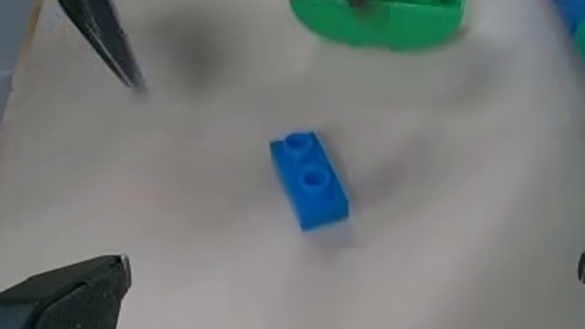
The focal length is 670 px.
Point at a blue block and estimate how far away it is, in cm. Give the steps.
Position in the image: (311, 187)
Edges: (286, 189), (333, 170)
Size in the image = sqrt((333 - 286)^2 + (189 - 170)^2) = 51 px
Physical size ≈ 1.6 cm
Distance = focal length * physical size / size in the image = 670 * 1.6 / 51 = 21.0 cm
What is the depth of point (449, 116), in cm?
24.4
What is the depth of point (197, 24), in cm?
28.4
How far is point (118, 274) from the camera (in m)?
0.096
